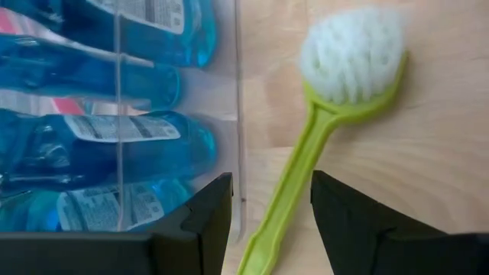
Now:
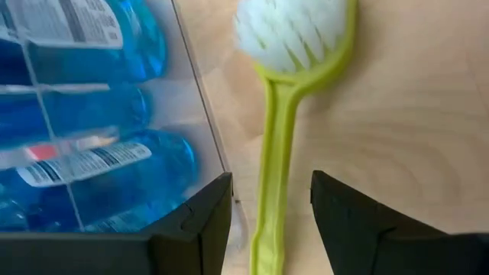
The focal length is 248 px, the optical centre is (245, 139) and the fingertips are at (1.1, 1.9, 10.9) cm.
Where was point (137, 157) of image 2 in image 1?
[168, 136]
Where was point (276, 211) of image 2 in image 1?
[283, 218]
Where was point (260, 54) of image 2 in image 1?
[314, 79]
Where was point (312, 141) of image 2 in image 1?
[330, 164]
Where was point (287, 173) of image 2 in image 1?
[305, 187]
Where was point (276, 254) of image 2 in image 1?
[271, 256]
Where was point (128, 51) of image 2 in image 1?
[186, 39]
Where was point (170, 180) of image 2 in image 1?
[187, 165]
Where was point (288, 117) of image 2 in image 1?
[321, 139]
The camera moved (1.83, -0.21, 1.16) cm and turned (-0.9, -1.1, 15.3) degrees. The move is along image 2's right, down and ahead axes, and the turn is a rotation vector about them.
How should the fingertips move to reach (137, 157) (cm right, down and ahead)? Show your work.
Same point in image 1: (168, 136)
Lens distortion: small
Without the rotation = (168, 136) rotated by (0.9, 1.1, -15.3) degrees = (175, 152)
Disparity in x = 175 - 137 = 38 px
Pixels from centre = 175 - 245 = -70 px
Depth = (focal length × move right - pixels from centre × move ahead) / disparity = (248 × 1.83 - (-70) × 1.16) / 38 = (453.84 - (-81.2)) / 38 = 535.04 / 38 = 14.1 cm
Right of the camera = (x - centre x) × depth / focal length = (137 - 245) × 14.1 / 248 = -6.1 cm
Down from the camera = (y - centre y) × depth / focal length = (157 - 139) × 14.1 / 248 = 1.0 cm
Offset = (right, down, depth) - fingertips = (-6.1, 1.0, 14.1) - (1.1, 1.9, 10.9) = (-7.2, -0.9, 3.2) cm
Between the fingers? no
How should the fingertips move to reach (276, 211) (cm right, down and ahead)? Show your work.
Same point in image 1: (283, 218)
Lens distortion: small
Without the rotation = (283, 218) rotated by (0.9, 1.1, -15.3) degrees = (307, 201)
Disparity in x = 307 - 276 = 31 px
Pixels from centre = 307 - 245 = 62 px
Depth = (focal length × move right - pixels from centre × move ahead) / disparity = (248 × 1.83 - 62 × 1.16) / 31 = (453.84 - 71.92) / 31 = 381.92 / 31 = 12.3 cm
Right of the camera = (x - centre x) × depth / focal length = (276 - 245) × 12.3 / 248 = 1.5 cm
Down from the camera = (y - centre y) × depth / focal length = (211 - 139) × 12.3 / 248 = 3.6 cm
Offset = (right, down, depth) - fingertips = (1.5, 3.6, 12.3) - (1.1, 1.9, 10.9) = (0.4, 1.7, 1.4) cm
Between the fingers? no
